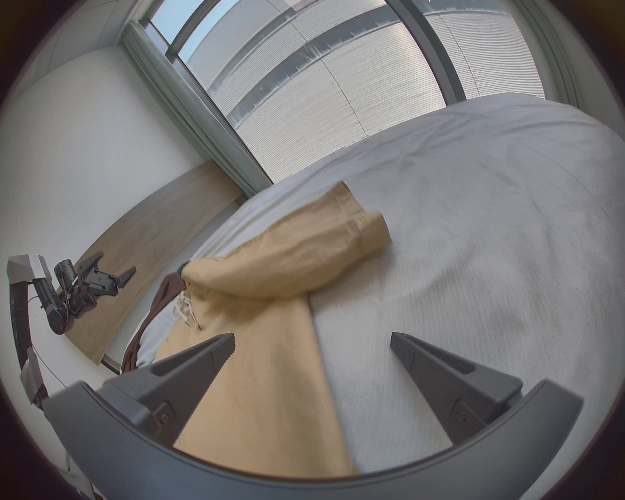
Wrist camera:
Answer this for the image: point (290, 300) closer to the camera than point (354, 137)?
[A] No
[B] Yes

B

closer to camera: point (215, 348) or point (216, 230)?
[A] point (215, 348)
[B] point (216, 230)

A

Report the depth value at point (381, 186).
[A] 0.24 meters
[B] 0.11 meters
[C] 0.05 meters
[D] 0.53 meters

A

